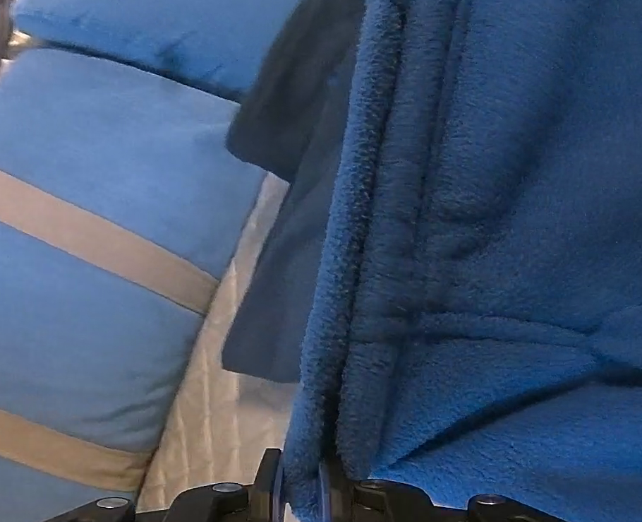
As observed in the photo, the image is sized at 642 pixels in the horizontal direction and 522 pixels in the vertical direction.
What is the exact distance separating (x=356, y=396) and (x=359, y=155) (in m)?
0.062

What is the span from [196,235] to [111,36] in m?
0.226

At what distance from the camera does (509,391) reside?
0.483 feet

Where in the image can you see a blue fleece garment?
(588, 155)

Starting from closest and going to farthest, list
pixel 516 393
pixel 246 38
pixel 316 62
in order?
1. pixel 516 393
2. pixel 316 62
3. pixel 246 38

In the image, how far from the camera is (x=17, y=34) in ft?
1.607

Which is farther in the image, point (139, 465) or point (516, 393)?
point (139, 465)

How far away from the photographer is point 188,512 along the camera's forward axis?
3.27 inches

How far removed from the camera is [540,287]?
0.153 meters

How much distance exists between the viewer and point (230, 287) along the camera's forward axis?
47.2cm

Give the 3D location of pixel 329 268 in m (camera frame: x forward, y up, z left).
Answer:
(0.132, -0.002, -0.002)

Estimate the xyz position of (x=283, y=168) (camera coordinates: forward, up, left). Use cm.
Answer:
(40.8, 7.4, 2.9)

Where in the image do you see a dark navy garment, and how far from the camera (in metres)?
(299,77), 0.404 metres

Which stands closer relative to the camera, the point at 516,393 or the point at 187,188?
the point at 516,393

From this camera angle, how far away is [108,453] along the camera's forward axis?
423 mm

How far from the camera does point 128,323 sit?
0.431 metres

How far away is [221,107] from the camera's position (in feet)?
1.540

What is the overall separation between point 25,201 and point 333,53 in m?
0.293

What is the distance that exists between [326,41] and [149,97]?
0.171 meters
